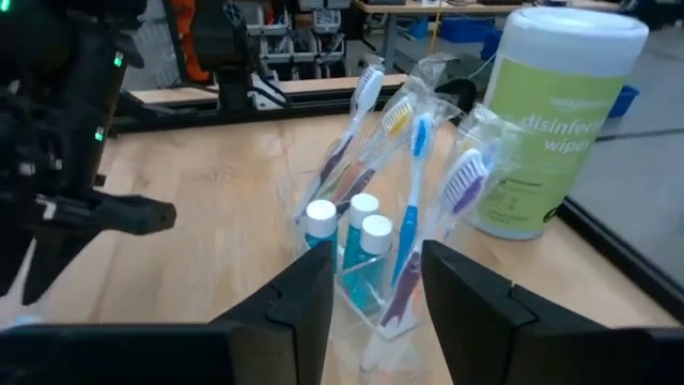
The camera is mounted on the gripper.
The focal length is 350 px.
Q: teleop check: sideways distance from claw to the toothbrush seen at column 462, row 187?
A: Right: 0.04 m
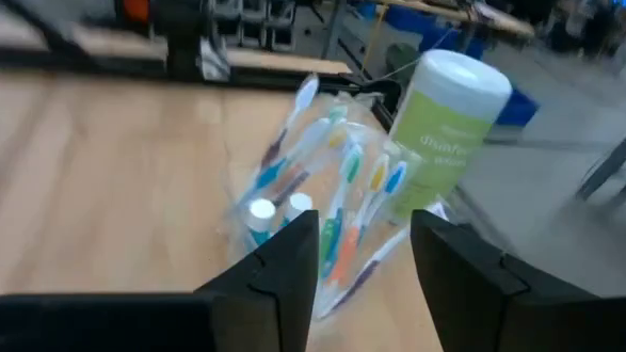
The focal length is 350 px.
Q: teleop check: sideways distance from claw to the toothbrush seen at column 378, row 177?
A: Right: 0.03 m
